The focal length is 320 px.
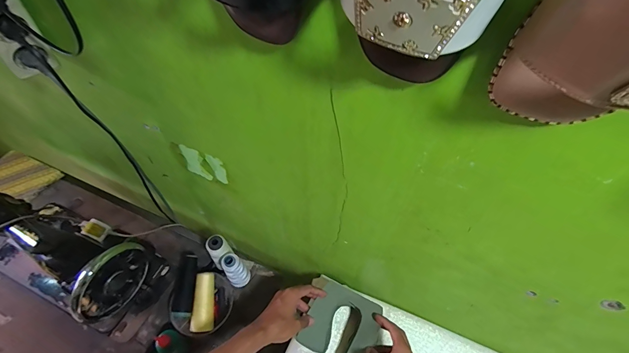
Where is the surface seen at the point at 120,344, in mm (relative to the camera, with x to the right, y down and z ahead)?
(-380, 330, 617)

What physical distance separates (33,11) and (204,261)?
1.769ft

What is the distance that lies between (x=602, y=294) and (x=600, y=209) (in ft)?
0.55

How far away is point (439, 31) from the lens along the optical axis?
0.512 ft

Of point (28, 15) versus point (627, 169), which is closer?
point (627, 169)

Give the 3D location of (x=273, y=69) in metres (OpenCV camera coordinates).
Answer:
(-0.039, -0.103, 0.304)

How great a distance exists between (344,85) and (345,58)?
2.7 cm

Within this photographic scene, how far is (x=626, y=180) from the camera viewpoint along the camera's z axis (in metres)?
0.23

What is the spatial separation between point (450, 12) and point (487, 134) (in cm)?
14.4

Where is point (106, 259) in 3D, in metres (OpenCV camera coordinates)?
(-0.337, 0.134, 0.510)

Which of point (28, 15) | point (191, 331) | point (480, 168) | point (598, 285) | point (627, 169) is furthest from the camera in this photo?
point (191, 331)

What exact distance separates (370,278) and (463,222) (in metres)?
0.30

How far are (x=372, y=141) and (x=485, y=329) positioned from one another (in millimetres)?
476

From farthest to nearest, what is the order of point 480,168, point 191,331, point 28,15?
point 191,331 → point 28,15 → point 480,168

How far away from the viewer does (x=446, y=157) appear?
29.4 centimetres

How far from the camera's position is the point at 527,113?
21.3 centimetres

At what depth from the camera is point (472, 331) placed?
0.61 meters

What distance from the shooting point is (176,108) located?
461 millimetres

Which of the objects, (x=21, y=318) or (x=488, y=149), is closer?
(x=488, y=149)

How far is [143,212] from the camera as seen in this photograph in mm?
868

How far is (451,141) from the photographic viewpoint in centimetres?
27.8

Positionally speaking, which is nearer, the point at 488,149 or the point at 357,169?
the point at 488,149

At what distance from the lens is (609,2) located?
0.400 ft
